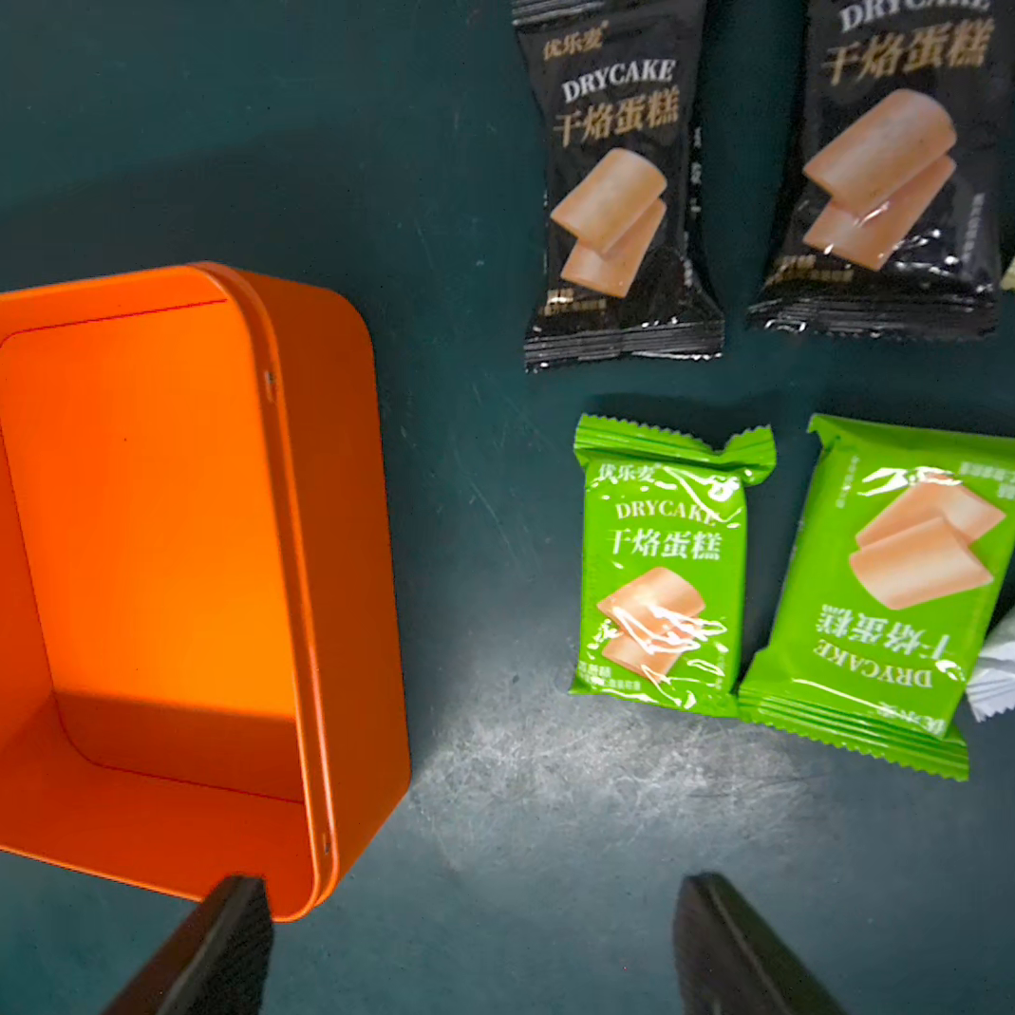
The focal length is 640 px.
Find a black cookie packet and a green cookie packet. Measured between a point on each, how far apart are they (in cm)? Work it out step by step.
Black cookie packet: at (889, 251), depth ≈ 14.6 cm
Green cookie packet: at (914, 508), depth ≈ 15.6 cm
Offset in the image plane ≈ 5.6 cm
Depth offset = 15.6 − 14.6 = 1.0 cm
Total distance = √(offset in the image plane² + depth offset²) = √(5.6² + 1.0²) = 5.7 cm
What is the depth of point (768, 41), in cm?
16.1
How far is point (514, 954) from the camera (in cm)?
24.5
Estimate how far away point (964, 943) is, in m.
0.187
